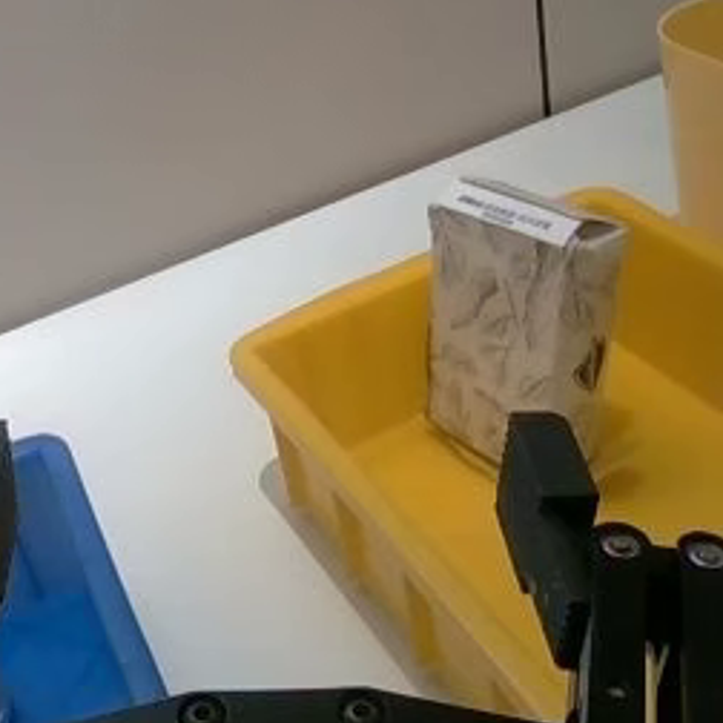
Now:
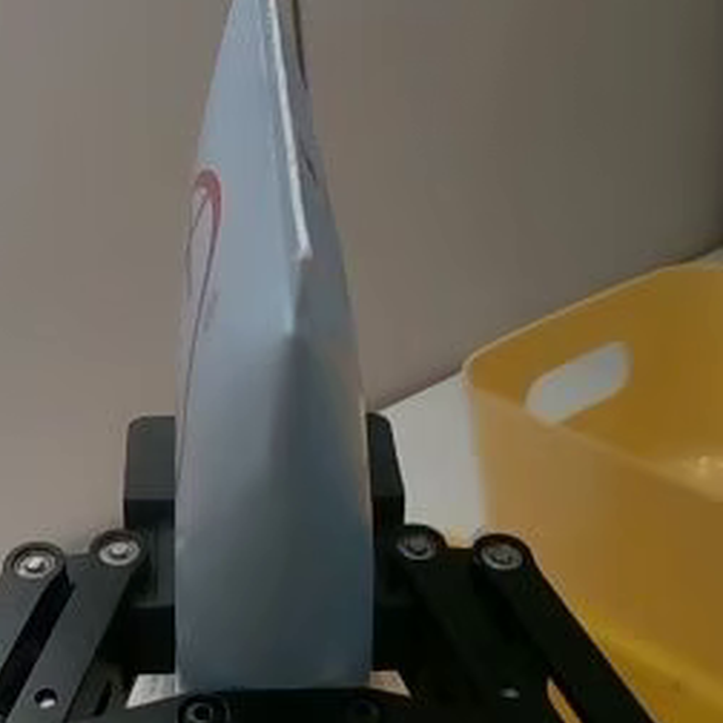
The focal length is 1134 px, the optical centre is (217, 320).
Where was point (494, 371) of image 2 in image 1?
[698, 28]
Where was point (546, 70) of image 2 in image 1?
out of view
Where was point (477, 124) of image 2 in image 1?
out of view
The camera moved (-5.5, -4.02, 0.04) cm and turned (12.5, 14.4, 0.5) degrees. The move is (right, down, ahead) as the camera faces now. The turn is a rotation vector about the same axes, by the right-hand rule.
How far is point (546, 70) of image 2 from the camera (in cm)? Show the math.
In image 1: out of view, so can't triangulate
Depth ≈ 76.1 cm
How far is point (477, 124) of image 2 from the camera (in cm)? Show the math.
In image 1: out of view, so can't triangulate
Depth ≈ 73.4 cm
